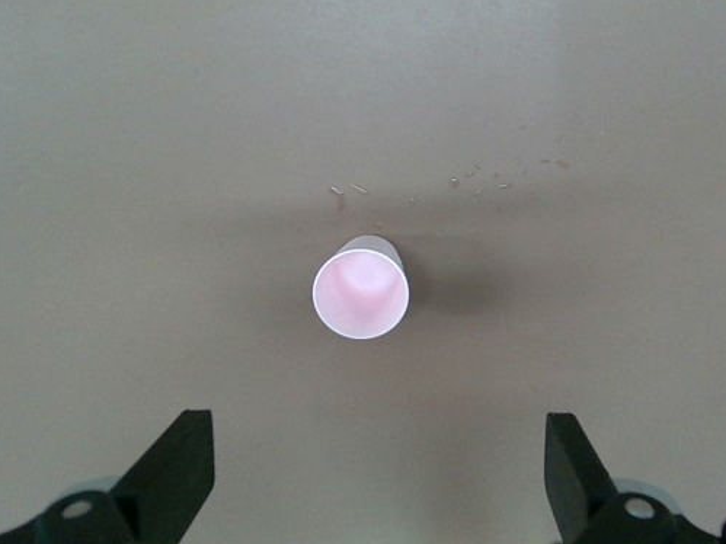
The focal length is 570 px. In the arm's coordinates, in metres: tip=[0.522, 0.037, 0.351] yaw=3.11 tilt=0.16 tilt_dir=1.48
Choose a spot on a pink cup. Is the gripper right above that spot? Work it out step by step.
Pink cup: pixel (360, 287)
Where the gripper would land: (410, 183)
Error right in the picture ≈ -0.048 m
Error up in the picture ≈ -0.096 m
Picture right, in the arm's axes = (cos(yaw), sin(yaw)) = (cos(3.11), sin(3.11)) = (-1.000, 0.032)
Picture up, in the arm's axes = (-sin(yaw), cos(yaw)) = (-0.032, -1.000)
Move = error right × picture right + error up × picture up = -0.048 × (-1.000, 0.032) + (-0.096) × (-0.032, -1.000) = (0.051, 0.094) m
New position = tip + move = (0.522, 0.037) + (0.051, 0.094) = (0.573, 0.131) m
Length of the move = √(0.051² + 0.094²) = 0.107 m
Lined up (within 0.02 m)? 0.107 ≥ 0.02, so no
